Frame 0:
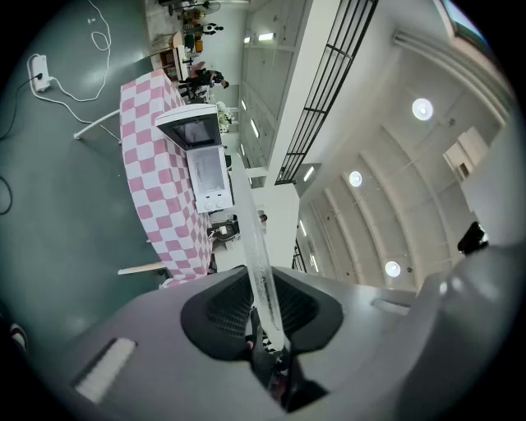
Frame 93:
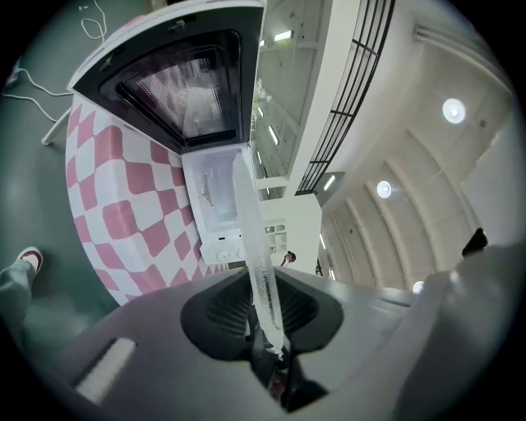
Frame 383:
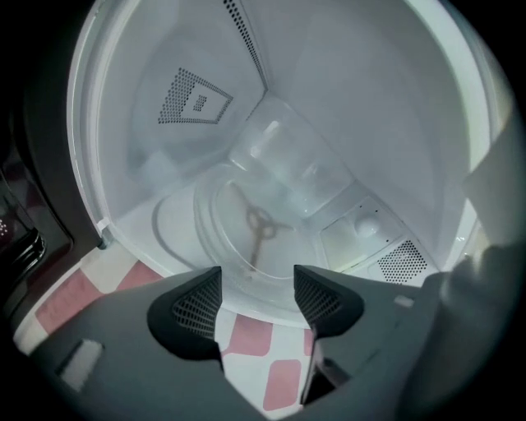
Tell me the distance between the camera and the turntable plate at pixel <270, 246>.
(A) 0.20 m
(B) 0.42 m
(A) 0.20 m

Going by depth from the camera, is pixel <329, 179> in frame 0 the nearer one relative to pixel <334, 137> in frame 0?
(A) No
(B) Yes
(A) No

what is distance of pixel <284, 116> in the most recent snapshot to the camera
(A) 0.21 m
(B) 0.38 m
(A) 0.21 m

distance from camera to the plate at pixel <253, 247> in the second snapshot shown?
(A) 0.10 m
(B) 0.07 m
(A) 0.10 m

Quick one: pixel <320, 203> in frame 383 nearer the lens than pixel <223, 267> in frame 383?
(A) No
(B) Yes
(A) No

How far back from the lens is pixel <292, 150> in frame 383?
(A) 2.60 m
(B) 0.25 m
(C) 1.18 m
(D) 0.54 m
(B) 0.25 m

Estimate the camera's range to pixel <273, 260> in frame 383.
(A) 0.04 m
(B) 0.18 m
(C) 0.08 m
(B) 0.18 m

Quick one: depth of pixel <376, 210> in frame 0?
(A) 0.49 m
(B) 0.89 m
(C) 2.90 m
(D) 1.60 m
(C) 2.90 m

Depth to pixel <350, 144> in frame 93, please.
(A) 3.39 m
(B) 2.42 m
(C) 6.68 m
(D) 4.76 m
(B) 2.42 m

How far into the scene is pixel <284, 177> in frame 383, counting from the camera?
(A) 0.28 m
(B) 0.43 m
(A) 0.28 m

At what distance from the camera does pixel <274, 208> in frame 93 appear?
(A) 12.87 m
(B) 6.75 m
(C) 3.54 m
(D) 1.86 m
(C) 3.54 m

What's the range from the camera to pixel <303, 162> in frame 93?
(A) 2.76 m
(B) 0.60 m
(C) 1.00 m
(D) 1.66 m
(A) 2.76 m

